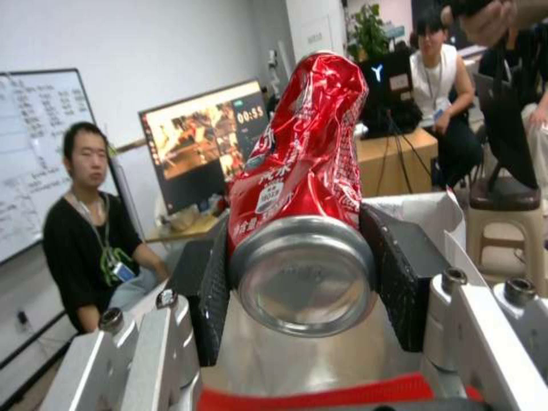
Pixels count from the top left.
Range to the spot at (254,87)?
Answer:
145.8 centimetres
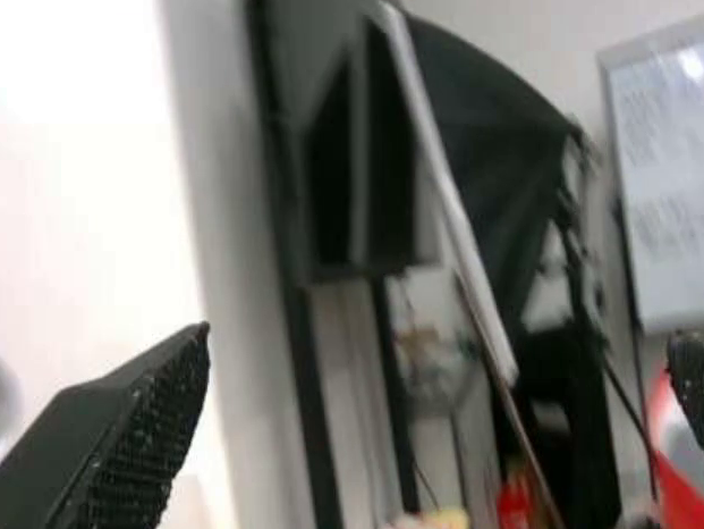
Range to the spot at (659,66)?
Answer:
217.8 centimetres
